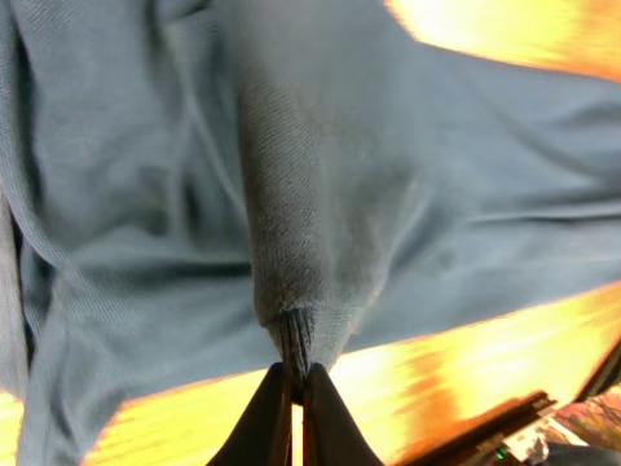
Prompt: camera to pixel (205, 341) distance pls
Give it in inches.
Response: 8.5 in.

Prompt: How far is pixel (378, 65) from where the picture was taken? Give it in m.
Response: 0.223 m.

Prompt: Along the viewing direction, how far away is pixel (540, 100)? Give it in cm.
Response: 30.5 cm.

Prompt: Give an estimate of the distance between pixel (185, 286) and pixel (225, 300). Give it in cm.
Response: 2.3 cm.

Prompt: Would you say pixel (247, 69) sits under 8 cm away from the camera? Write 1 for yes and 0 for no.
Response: 0

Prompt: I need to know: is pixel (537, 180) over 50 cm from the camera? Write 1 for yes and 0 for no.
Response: 0

